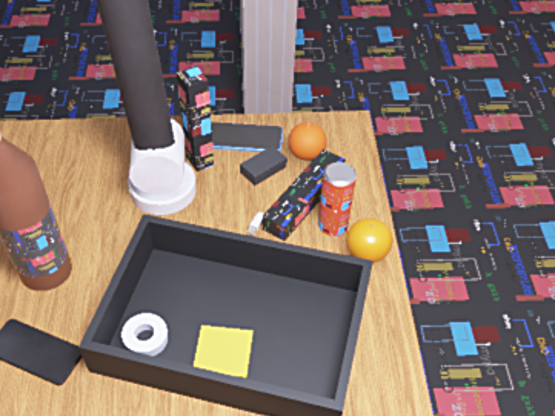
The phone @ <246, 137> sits 133 centimetres from the camera.
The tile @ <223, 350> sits 100 centimetres from the camera.
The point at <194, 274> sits 111 centimetres from the camera.
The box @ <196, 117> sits 118 centimetres from the camera.
